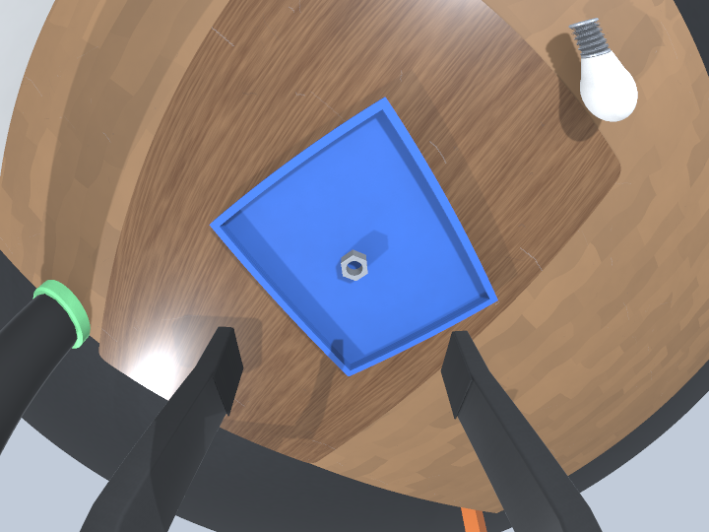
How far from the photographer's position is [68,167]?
0.212m

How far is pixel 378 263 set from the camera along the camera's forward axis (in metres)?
0.255

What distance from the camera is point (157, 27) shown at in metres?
0.166

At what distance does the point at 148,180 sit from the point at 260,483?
2.590m

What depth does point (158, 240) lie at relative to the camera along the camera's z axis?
0.248 metres

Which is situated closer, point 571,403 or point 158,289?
point 158,289

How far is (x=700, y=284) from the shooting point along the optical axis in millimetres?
276

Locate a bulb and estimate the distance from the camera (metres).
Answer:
(603, 75), 0.150 metres

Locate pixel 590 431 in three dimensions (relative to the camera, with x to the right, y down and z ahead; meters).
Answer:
(0.411, 0.287, 0.413)

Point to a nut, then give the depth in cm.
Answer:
[354,272], 25.3 cm

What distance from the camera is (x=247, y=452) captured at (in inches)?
71.69

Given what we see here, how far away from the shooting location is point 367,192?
0.751 feet

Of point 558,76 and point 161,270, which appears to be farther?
point 161,270

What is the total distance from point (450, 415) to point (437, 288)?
0.628 feet

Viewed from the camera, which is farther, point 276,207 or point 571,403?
point 571,403

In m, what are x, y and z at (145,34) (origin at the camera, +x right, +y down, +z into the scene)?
(-0.159, -0.175, 0.168)

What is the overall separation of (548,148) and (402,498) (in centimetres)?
282.1

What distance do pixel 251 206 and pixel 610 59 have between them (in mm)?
284

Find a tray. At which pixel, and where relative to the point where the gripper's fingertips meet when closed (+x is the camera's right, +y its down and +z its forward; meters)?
[371, 217], offset (0.018, -0.072, 0.106)

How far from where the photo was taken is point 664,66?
0.535 ft
